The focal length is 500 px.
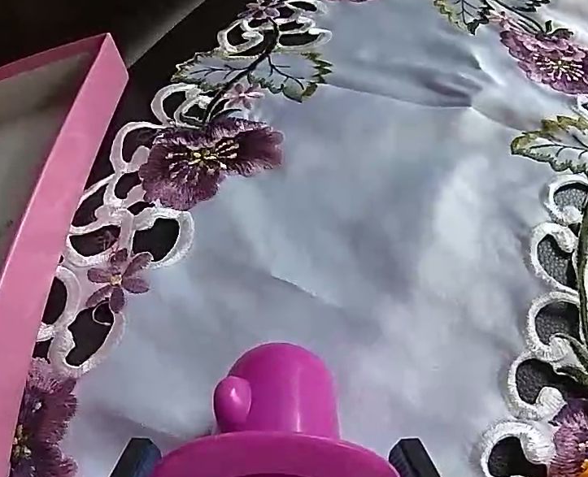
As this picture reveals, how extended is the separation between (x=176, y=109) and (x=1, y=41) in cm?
27.0

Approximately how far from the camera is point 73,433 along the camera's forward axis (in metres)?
0.135

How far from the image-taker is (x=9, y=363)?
0.135 metres

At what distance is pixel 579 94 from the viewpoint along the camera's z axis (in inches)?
8.70

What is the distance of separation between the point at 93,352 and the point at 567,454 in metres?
0.154

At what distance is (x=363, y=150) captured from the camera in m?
0.202

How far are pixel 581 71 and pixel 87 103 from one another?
0.252 metres

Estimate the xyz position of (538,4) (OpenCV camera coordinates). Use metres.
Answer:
(0.158, -0.159, 0.274)

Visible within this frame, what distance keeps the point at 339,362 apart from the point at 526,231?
8.8cm

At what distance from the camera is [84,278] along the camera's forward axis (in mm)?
173

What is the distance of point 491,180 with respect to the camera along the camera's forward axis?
0.619ft

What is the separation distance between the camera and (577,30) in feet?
0.851

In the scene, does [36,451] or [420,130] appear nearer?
[36,451]

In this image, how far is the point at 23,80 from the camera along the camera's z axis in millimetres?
243

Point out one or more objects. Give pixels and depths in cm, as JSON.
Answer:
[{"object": "magenta hat-shaped toy", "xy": [276, 469], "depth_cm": 9.3}, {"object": "embroidered cloth", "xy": [367, 201], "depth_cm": 18.5}]

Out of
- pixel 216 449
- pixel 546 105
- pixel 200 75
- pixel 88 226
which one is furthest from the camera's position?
pixel 200 75

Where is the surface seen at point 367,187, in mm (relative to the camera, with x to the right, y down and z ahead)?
(28, -20, 190)

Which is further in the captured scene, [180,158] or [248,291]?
[180,158]
